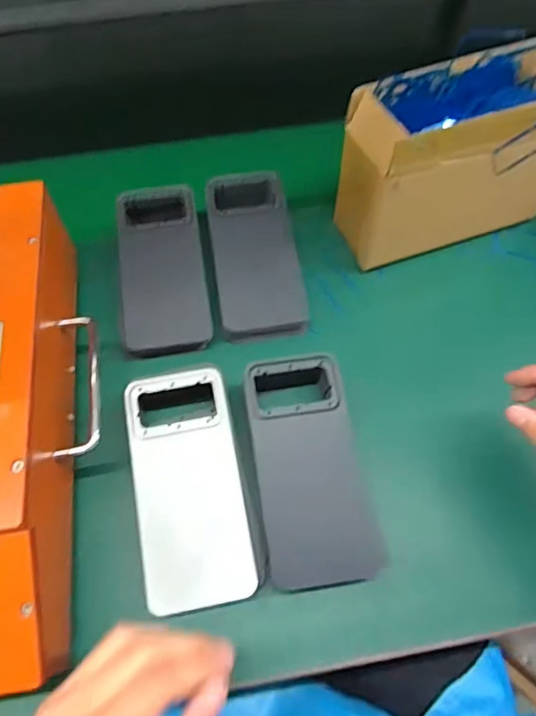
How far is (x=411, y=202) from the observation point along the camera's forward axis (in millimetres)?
419

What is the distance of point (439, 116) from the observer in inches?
17.18

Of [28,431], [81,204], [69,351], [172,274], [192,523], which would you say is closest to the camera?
[28,431]

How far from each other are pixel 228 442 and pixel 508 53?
0.393 metres

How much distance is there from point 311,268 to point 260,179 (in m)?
0.101

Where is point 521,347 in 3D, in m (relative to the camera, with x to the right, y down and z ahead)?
(0.239, -0.012, 0.493)

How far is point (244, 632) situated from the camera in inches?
14.40

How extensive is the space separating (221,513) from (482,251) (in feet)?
1.167

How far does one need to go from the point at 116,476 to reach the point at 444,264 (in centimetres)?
36.1

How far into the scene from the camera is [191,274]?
44.9 centimetres

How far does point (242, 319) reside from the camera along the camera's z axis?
44.1 cm

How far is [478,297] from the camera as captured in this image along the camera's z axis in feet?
1.632

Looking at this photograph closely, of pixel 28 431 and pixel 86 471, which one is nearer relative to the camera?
pixel 28 431

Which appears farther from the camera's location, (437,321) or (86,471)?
(437,321)

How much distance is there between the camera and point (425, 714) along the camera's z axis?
50.0 cm

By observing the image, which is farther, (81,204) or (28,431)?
(81,204)

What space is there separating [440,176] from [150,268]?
0.260 metres

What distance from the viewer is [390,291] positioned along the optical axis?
1.619 ft

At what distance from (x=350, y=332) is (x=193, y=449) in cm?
19.6

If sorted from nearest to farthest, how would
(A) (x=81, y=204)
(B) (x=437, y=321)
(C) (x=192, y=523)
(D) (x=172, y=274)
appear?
(C) (x=192, y=523) → (D) (x=172, y=274) → (B) (x=437, y=321) → (A) (x=81, y=204)

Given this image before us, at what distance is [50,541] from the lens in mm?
324

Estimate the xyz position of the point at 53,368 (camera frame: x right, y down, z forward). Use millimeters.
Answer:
(-160, 7, 367)

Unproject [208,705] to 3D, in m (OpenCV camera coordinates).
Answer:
(-0.029, 0.165, 0.256)
